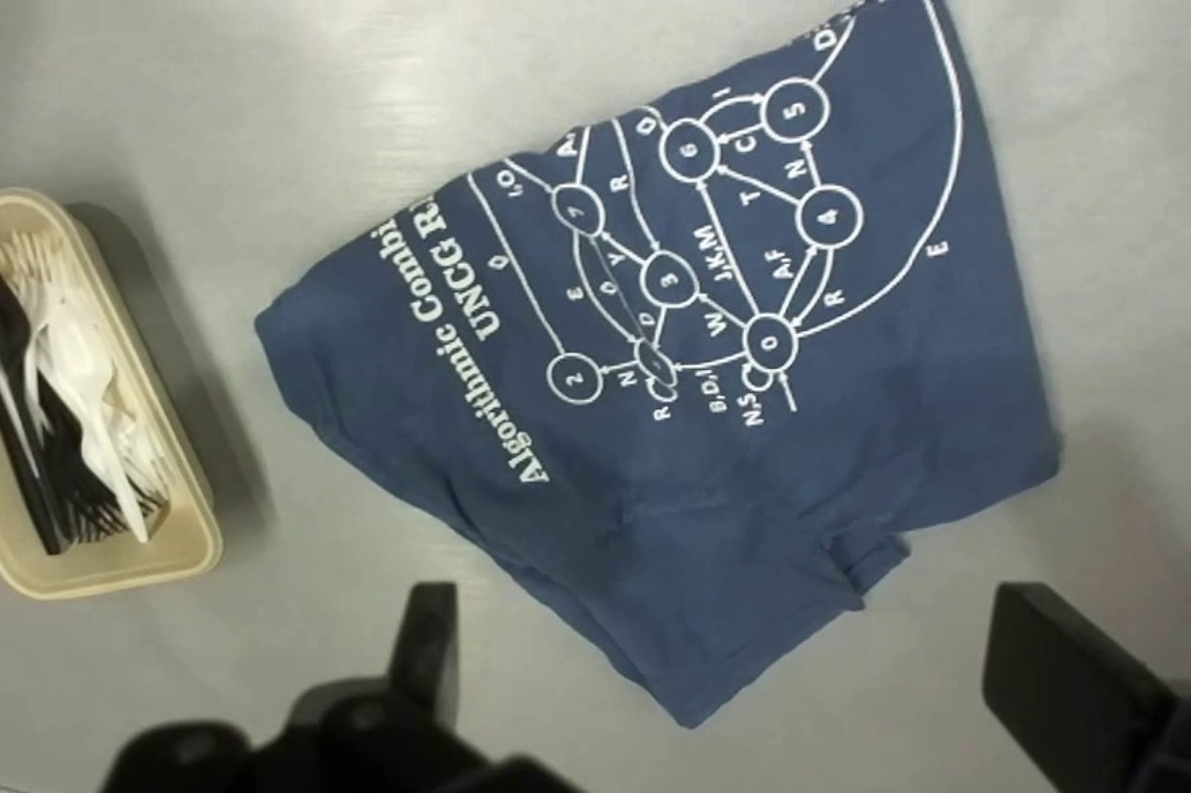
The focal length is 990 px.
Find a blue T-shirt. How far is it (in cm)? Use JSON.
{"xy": [663, 354], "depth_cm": 47.1}
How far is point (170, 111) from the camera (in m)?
0.486
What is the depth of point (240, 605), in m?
0.629
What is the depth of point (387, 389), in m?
0.517
